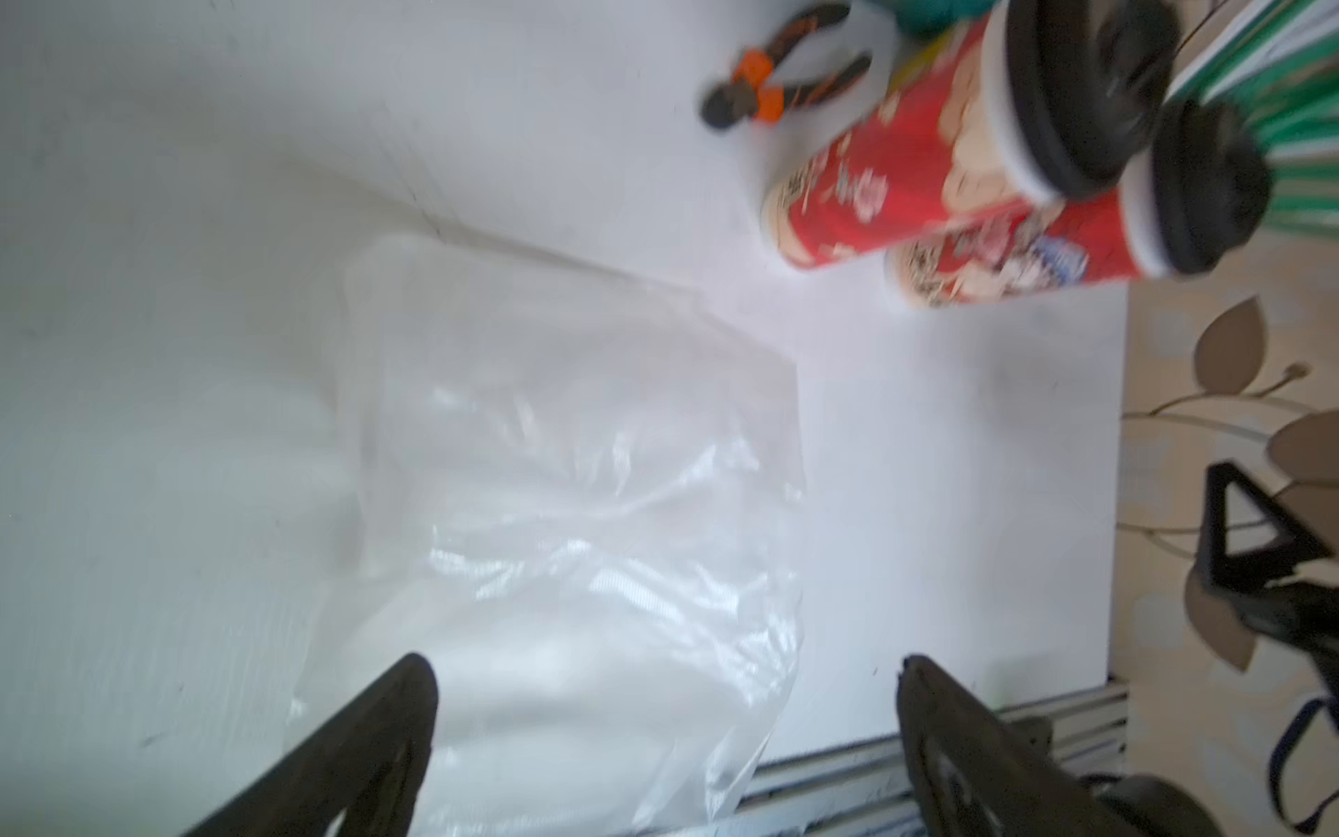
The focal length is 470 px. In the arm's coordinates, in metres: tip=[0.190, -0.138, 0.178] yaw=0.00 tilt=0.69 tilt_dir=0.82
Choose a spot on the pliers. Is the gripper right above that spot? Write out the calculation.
Pliers: at (741, 97)
Going straight down, the gripper lands at: (506, 526)
Offset right in the image ≈ 0.142 m
Offset up in the image ≈ 0.247 m
Image right, in the arm's axes = (cos(yaw), sin(yaw)) = (cos(0.00), sin(0.00)) = (1.000, 0.000)
Image up, in the arm's axes = (-sin(yaw), cos(yaw)) = (0.000, 1.000)
Move = offset right × image right + offset up × image up = 0.142 × (1.000, 0.000) + 0.247 × (0.000, 1.000) = (0.142, 0.247) m
Target = tip + move = (0.190, -0.138) + (0.142, 0.247) = (0.332, 0.109) m
Length of the move = √(0.142² + 0.247²) = 0.285 m
Lined up (within 0.02 m)? 0.285 ≥ 0.02, so no
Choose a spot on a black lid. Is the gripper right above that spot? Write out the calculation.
Black lid: at (1211, 172)
Going straight down, the gripper lands at: (506, 526)
Offset right in the image ≈ 0.295 m
Offset up in the image ≈ 0.163 m
Image right, in the arm's axes = (cos(yaw), sin(yaw)) = (cos(0.00), sin(0.00)) = (1.000, 0.000)
Image up, in the arm's axes = (-sin(yaw), cos(yaw)) = (0.000, 1.000)
Move = offset right × image right + offset up × image up = 0.295 × (1.000, 0.000) + 0.163 × (0.000, 1.000) = (0.295, 0.163) m
Target = tip + move = (0.190, -0.138) + (0.295, 0.163) = (0.485, 0.025) m
Length of the move = √(0.295² + 0.163²) = 0.337 m
Lined up (within 0.02 m)? 0.337 ≥ 0.02, so no
